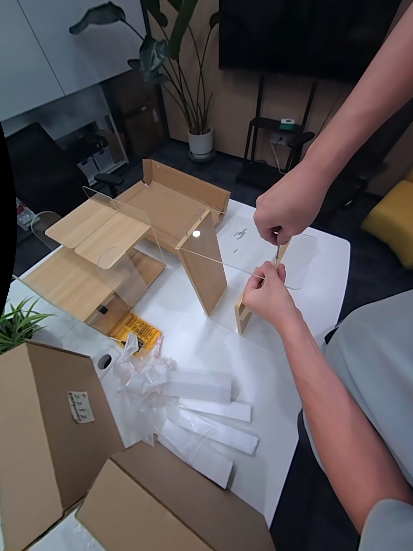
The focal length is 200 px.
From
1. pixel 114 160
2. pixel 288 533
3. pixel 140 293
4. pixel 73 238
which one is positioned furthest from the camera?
pixel 114 160

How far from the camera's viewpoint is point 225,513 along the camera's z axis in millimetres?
387

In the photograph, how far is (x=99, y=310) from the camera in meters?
0.592

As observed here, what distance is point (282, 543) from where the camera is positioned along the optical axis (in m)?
0.978

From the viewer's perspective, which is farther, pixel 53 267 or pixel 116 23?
pixel 116 23

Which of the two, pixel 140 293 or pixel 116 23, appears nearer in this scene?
pixel 140 293

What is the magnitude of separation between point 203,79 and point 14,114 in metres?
1.606

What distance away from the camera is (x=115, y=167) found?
7.873ft

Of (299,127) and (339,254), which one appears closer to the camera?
(339,254)

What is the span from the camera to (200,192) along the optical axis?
981 millimetres

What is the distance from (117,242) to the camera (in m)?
0.613

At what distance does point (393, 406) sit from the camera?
0.715 ft

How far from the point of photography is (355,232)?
1.753 m

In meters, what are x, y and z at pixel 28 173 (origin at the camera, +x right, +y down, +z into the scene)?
(-1.534, -0.872, 1.697)

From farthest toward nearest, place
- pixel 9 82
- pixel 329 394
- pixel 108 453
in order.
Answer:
1. pixel 9 82
2. pixel 108 453
3. pixel 329 394

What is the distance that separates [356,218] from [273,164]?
108.1 centimetres

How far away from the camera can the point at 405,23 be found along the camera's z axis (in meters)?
0.169

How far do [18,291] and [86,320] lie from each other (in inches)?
9.88

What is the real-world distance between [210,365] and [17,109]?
2378 millimetres

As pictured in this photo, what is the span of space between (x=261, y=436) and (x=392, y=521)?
0.423 meters

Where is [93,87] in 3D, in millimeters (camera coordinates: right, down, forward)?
(-1037, -1726, 1809)

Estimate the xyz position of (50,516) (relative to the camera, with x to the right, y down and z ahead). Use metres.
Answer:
(-0.234, 0.363, 0.297)

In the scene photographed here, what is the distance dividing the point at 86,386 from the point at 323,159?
2.375 ft
